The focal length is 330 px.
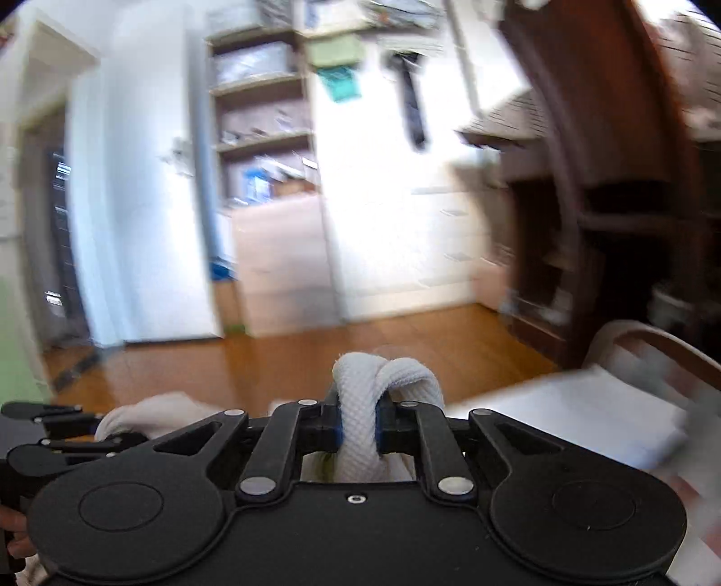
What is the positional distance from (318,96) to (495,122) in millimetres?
891

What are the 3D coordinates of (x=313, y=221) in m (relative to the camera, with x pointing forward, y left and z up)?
(1.442, 0.190, 0.419)

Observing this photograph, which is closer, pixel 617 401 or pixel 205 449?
pixel 205 449

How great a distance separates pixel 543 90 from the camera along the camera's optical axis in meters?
0.55

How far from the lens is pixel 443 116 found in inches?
54.45

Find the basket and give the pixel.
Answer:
(653,355)

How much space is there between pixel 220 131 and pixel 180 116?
231mm

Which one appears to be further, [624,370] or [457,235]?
[457,235]

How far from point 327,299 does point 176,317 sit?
809 millimetres

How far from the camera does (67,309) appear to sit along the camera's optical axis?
163.2 centimetres

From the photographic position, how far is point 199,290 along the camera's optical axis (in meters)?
1.52

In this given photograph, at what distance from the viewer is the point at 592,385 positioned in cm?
43.7

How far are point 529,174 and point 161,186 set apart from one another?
161.0cm

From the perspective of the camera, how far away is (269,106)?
1.43 m

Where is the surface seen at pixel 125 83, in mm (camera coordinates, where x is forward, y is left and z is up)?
(1189, 1284, 1293)

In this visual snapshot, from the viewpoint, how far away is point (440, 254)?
61.00 inches

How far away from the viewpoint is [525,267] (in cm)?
107.8

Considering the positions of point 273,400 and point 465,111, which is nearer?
point 273,400
